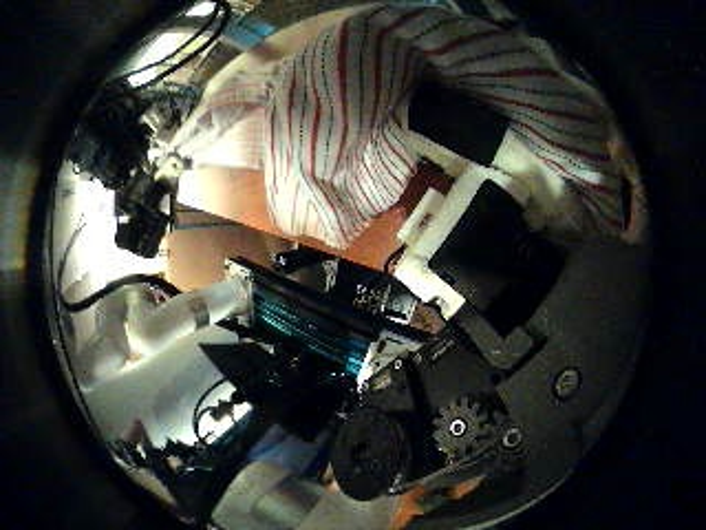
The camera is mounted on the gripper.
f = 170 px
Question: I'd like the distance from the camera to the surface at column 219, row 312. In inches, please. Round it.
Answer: 13 inches.

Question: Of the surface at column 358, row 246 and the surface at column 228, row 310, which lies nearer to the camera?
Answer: Looks like the surface at column 358, row 246.

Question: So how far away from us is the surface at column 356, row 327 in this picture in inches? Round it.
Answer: The depth is 12 inches.

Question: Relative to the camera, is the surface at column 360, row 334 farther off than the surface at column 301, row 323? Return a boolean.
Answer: false

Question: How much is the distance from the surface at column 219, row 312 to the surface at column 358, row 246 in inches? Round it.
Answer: roughly 15 inches

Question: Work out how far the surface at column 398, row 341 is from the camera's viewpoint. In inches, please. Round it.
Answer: Its depth is about 10 inches.

